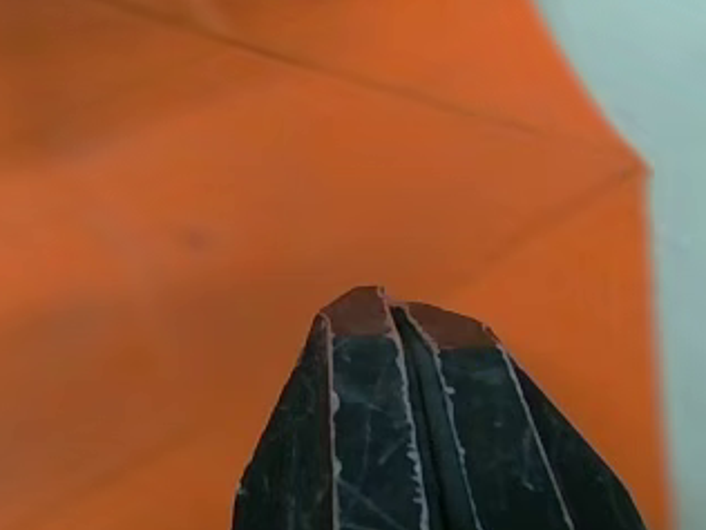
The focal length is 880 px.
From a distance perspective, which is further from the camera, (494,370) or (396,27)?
(396,27)

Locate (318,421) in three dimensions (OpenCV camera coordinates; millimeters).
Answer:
(-3, 12, 71)

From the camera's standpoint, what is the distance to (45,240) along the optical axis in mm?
109

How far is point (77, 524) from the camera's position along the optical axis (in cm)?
9.3

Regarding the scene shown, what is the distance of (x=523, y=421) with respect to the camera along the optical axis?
0.238 ft

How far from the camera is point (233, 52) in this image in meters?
0.12

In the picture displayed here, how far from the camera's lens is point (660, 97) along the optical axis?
0.447 ft

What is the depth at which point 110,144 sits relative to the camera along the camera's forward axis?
115mm

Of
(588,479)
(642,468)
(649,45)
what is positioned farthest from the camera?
(649,45)

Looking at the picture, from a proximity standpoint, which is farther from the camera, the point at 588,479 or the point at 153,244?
the point at 153,244

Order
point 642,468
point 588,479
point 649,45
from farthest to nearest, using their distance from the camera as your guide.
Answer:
point 649,45, point 642,468, point 588,479

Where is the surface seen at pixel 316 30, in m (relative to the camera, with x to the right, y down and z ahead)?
(-0.005, -0.034, 0.126)

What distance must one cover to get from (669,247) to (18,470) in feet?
0.29

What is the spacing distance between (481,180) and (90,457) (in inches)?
2.35

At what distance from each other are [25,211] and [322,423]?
60mm

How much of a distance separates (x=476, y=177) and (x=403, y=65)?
0.02 meters

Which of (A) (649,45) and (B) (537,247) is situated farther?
(A) (649,45)

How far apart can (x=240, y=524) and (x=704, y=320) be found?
0.243 feet

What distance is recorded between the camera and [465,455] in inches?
2.69

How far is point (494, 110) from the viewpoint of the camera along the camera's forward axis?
0.403 feet

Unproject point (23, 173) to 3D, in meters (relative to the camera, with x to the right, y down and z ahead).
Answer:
(-0.043, -0.012, 0.113)

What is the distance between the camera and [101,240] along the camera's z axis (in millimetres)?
110

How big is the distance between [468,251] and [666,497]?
0.04 meters
